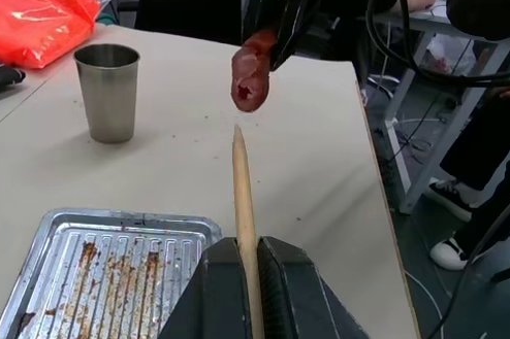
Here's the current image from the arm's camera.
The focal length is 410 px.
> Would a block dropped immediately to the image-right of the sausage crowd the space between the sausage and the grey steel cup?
no
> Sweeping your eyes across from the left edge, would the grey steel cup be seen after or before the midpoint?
before
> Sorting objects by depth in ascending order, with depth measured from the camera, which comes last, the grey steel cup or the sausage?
the grey steel cup
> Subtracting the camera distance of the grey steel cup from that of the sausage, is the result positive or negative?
negative
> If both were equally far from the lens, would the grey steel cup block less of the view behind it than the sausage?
no
